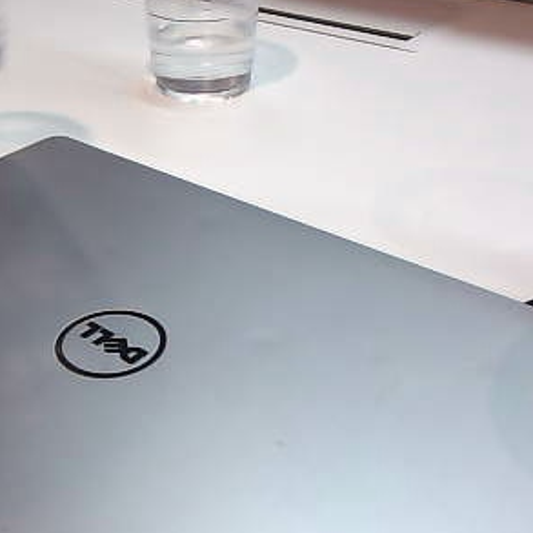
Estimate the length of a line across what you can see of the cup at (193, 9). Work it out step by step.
Actual size ≈ 6.8 cm
Edges: (146, 9), (257, 9)
Size in pixels = 257 − 146 = 111 px
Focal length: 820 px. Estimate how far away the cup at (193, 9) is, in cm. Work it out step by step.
Distance = focal length × actual size ÷ size in pixels = 820 × 6.8 ÷ 111 = 50.2 cm
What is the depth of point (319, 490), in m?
0.24
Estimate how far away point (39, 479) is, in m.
0.24
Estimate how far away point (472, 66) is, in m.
0.56
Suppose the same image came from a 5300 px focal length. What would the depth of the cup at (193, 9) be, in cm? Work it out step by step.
Distance = focal length × actual size ÷ size in pixels = 5300 × 6.8 ÷ 111 = 324.7 cm
